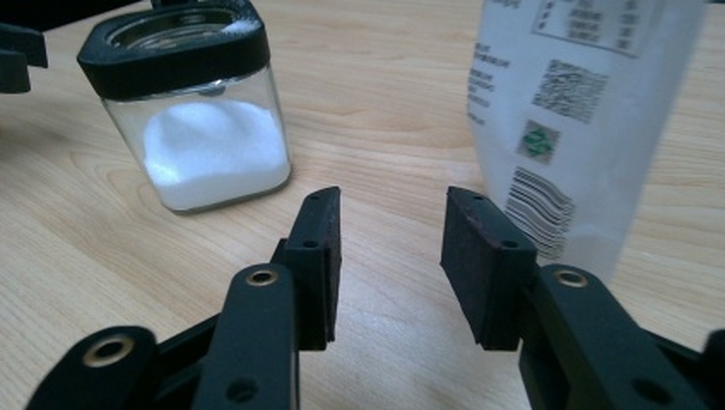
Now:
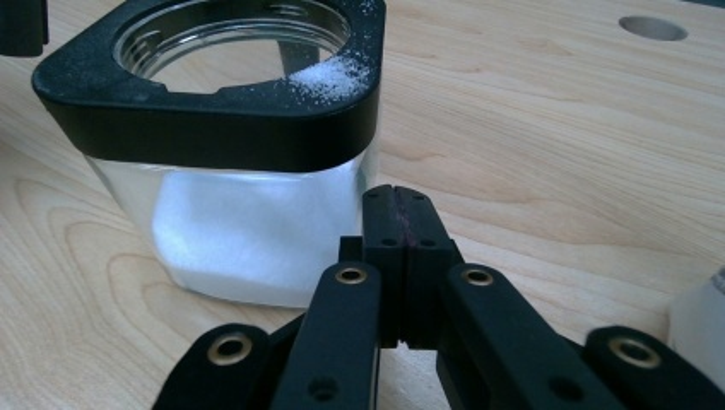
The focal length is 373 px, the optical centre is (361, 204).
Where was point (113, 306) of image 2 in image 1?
[142, 207]
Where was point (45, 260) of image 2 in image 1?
[96, 190]
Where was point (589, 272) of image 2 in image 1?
[456, 161]
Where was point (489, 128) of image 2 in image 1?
[404, 91]
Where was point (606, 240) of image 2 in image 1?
[472, 143]
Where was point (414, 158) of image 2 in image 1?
[346, 113]
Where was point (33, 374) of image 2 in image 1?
[98, 240]
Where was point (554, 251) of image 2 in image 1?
[435, 153]
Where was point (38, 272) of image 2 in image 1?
[93, 196]
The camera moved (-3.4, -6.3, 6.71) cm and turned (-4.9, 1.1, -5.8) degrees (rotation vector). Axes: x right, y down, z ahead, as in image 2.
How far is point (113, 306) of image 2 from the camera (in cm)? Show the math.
Same point in image 1: (142, 207)
Lens distortion: small
With the camera's turn undone = (142, 207) rotated by (4.9, -1.1, 5.8) degrees = (133, 152)
Shift in y = 152 - 306 = -154 px
Pixels from centre = 152 - 204 = -52 px
Depth = (focal length * move down - pixels from centre * move ahead) / shift = (373 * (-6.3) - (-52) * 6.71) / (-154) = (-2349.9 - (-348.92)) / (-154) = -2000.98 / (-154) = 13.0 cm
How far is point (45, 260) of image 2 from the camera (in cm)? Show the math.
Same point in image 1: (96, 190)
Lens distortion: small
With the camera's turn undone = (96, 190) rotated by (4.9, -1.1, 5.8) degrees = (87, 130)
Shift in y = 130 - 260 = -130 px
Pixels from centre = 130 - 204 = -74 px
Depth = (focal length * move down - pixels from centre * move ahead) / shift = (373 * (-6.3) - (-74) * 6.71) / (-130) = (-2349.9 - (-496.54)) / (-130) = -1853.36 / (-130) = 14.3 cm
